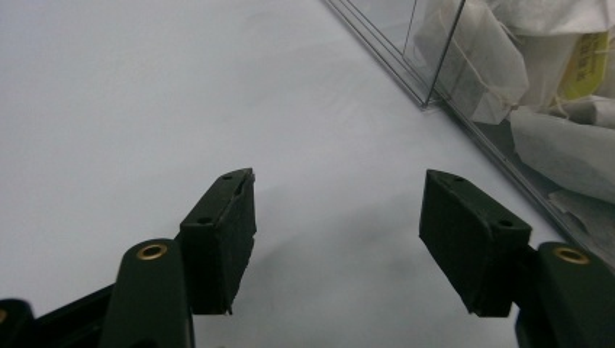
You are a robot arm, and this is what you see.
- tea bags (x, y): <479, 68>
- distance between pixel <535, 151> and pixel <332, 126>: 83 mm
